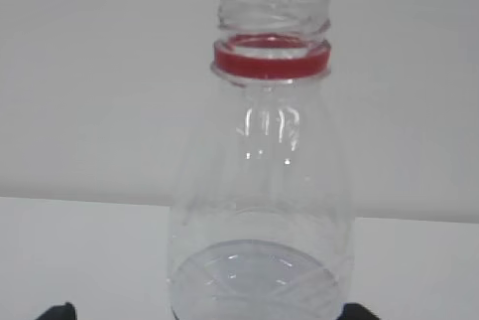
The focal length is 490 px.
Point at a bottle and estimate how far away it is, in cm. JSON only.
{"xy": [259, 298], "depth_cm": 14.7}
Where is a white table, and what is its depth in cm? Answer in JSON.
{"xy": [5, 258], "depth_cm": 39.0}
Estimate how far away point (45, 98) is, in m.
0.425
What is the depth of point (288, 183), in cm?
44.3
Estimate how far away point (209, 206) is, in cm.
46.0
